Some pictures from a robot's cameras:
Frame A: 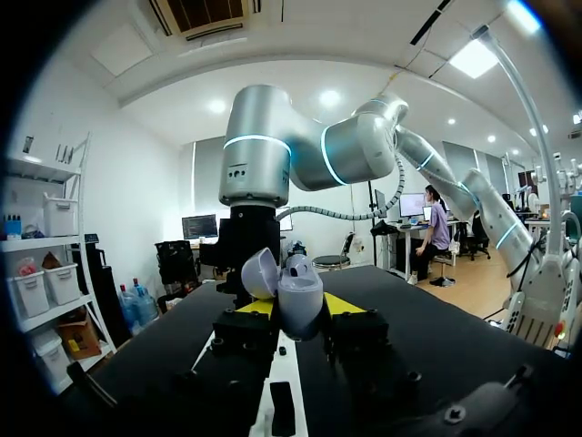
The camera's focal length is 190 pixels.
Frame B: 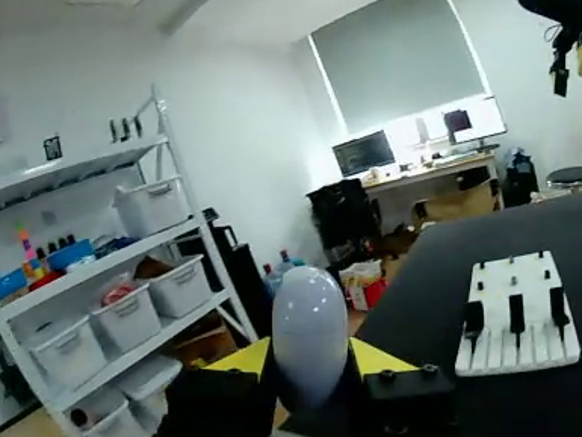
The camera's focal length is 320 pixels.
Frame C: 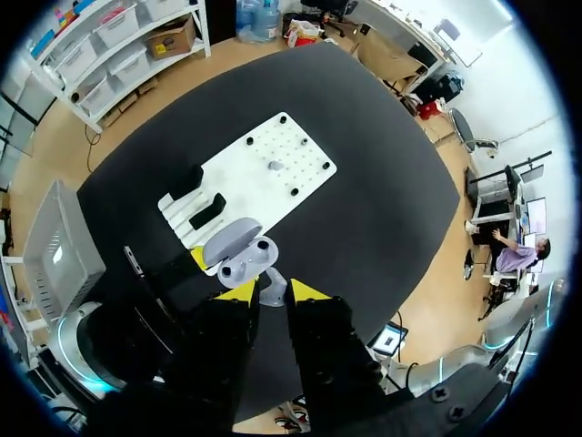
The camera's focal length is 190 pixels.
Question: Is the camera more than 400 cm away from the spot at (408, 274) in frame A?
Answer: no

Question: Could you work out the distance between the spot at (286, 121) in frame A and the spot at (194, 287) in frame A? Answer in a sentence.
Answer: The real-world distance between the spot at (286, 121) in frame A and the spot at (194, 287) in frame A is approximately 227 cm.

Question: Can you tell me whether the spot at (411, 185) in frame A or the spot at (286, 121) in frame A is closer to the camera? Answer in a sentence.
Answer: The spot at (411, 185) in frame A and the spot at (286, 121) in frame A differ in depth, and the closer of them is the spot at (286, 121) in frame A.

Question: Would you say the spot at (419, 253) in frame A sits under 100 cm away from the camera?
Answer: no

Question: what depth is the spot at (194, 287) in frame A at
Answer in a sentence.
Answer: The z-distance from the camera to the spot at (194, 287) in frame A is 192 cm.

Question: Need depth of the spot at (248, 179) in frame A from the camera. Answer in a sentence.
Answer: The image puts the spot at (248, 179) in frame A at a depth of 21 cm.

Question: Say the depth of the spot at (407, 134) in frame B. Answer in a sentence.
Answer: The estimated depth of the spot at (407, 134) in frame B from the camera is 298 cm.

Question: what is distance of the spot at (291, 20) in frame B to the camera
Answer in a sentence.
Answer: The camera is separated from the spot at (291, 20) in frame B by 269 cm.

